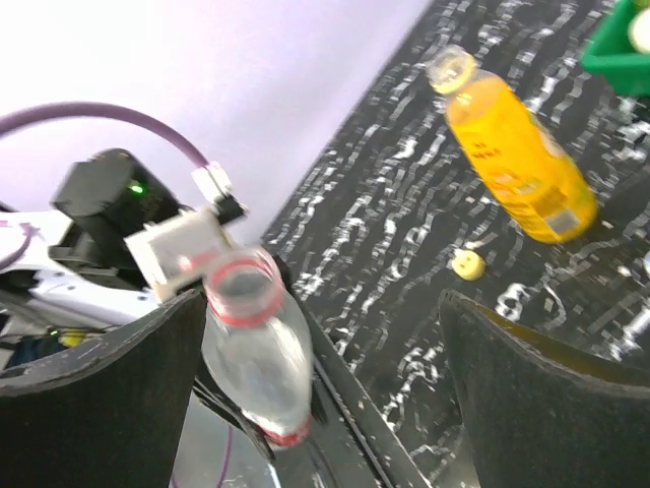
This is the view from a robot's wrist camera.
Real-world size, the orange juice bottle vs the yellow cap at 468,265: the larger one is the orange juice bottle.
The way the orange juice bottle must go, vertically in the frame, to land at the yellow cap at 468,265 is down.
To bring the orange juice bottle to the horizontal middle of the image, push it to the left.
